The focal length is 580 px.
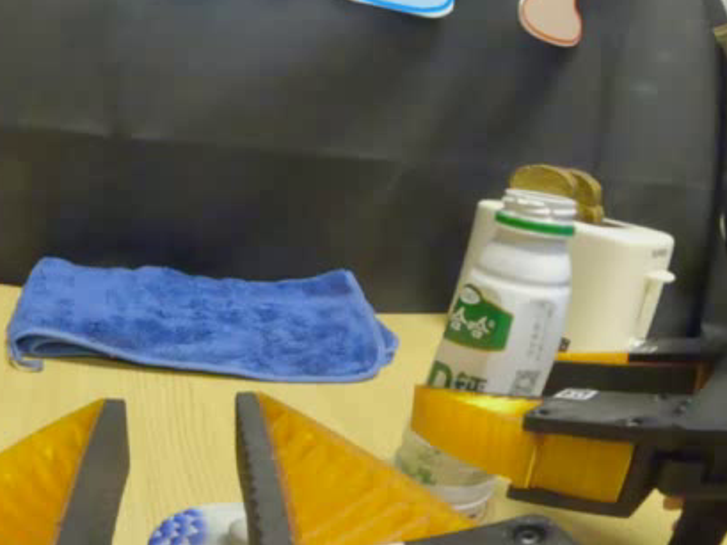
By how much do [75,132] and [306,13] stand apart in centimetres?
28.1

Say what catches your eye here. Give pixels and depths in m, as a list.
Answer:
- bottle [512,309]: 0.247 m
- folded blue towel [191,323]: 0.477 m

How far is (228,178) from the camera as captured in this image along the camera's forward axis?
1.821 ft

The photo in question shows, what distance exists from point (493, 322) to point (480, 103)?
48.2 cm

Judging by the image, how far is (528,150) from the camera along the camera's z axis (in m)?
0.708

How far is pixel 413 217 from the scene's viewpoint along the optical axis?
26.21 inches

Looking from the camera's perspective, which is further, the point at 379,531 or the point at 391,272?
the point at 391,272

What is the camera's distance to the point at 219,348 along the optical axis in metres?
0.465

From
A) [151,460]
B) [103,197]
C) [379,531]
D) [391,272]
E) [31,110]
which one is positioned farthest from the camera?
[391,272]

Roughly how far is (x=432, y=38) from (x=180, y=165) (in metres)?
0.335

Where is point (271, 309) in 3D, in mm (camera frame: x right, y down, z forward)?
(-87, 41, 540)

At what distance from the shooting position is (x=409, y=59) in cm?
59.5

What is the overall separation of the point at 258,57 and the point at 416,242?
30.7 centimetres

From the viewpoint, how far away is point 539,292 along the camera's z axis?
0.246 metres

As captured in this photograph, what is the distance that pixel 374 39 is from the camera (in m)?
0.570

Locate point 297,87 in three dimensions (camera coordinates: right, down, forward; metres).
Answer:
(-0.063, -0.216, 0.552)

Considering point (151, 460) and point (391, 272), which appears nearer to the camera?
point (151, 460)

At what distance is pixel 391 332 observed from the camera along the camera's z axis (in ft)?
1.935
